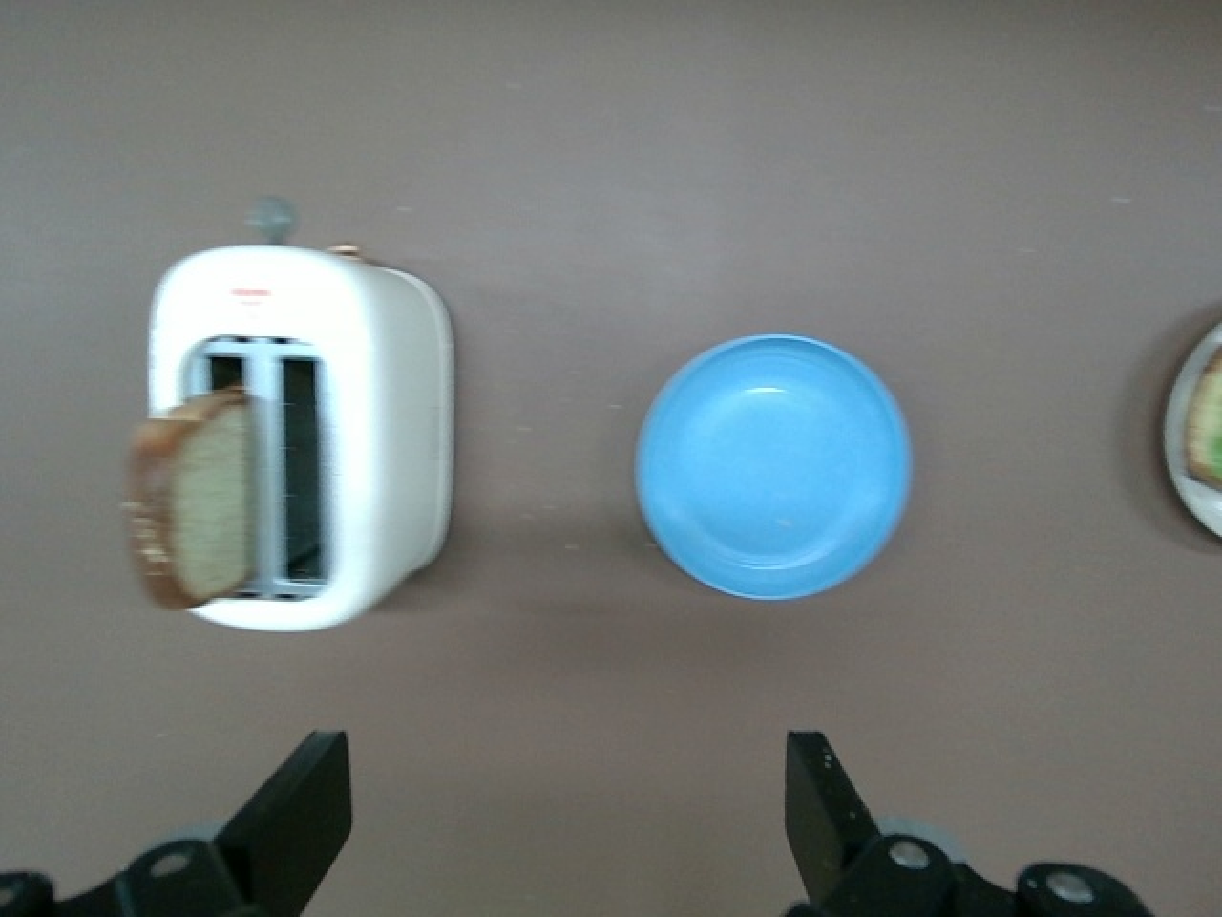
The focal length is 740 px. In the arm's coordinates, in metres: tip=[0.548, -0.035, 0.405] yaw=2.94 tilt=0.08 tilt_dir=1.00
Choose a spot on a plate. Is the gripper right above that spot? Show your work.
Plate: at (774, 457)
Going straight down, the gripper lands at: (620, 458)
Offset right in the image: about 0.117 m
Offset up in the image: about 0.000 m
Image right, in the arm's axes = (cos(yaw), sin(yaw)) = (cos(2.94), sin(2.94)) = (-0.980, 0.200)
Image up, in the arm's axes = (-sin(yaw), cos(yaw)) = (-0.200, -0.980)
Move = offset right * image right + offset up * image up = 0.117 * (-0.980, 0.200) + 0.000 * (-0.200, -0.980) = (-0.115, 0.023) m
Target = tip + move = (0.548, -0.035) + (-0.115, 0.023) = (0.433, -0.012) m
Distance to move = sqrt((-0.115)^2 + 0.023^2) = 0.117 m
Lined up (within 0.02 m)? 0.117 >= 0.02, so no
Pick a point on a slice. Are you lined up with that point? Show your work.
Slice: at (188, 505)
Going straight down, the gripper lands at: (620, 458)
Offset right in the image: about -0.206 m
Offset up in the image: about 0.013 m (measured parallel to the ground, though from here the point appears below the landing spot)
Image right, in the arm's axes = (cos(yaw), sin(yaw)) = (cos(2.94), sin(2.94)) = (-0.980, 0.200)
Image up, in the arm's axes = (-sin(yaw), cos(yaw)) = (-0.200, -0.980)
Move = offset right * image right + offset up * image up = -0.206 * (-0.980, 0.200) + 0.013 * (-0.200, -0.980) = (0.199, -0.054) m
Target = tip + move = (0.548, -0.035) + (0.199, -0.054) = (0.747, -0.089) m
Distance to move = sqrt(0.199^2 + (-0.054)^2) = 0.206 m
Lined up (within 0.02 m)? 0.206 >= 0.02, so no
